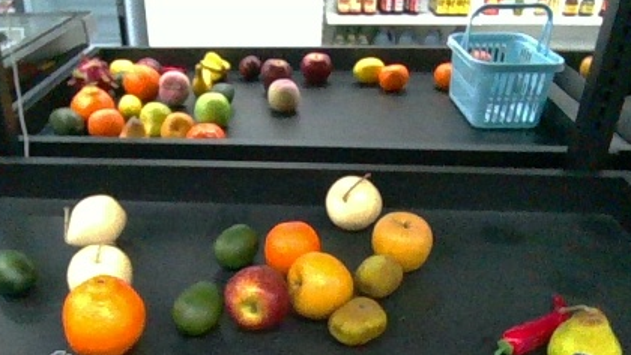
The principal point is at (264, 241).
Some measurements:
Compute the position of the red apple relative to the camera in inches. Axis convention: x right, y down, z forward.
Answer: [-0.3, 2.7, 28.7]
